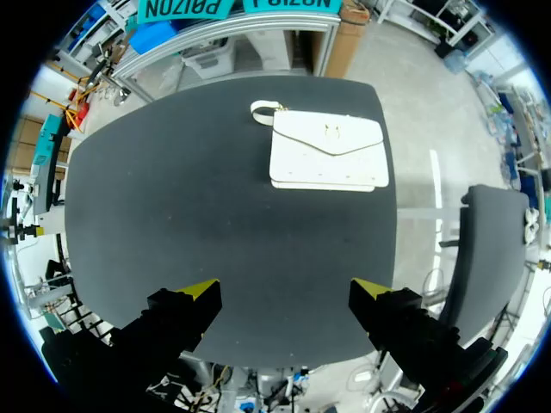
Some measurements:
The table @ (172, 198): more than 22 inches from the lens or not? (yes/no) No.
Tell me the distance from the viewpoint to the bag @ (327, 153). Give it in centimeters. Roughly 26.6 centimeters.
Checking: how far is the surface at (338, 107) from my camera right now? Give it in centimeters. Roughly 32.8 centimeters.
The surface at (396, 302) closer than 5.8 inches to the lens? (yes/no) Yes.
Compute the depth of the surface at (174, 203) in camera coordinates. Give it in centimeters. Roughly 32.7 centimeters.
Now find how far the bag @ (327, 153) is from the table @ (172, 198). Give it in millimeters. Roughly 312 millimeters.
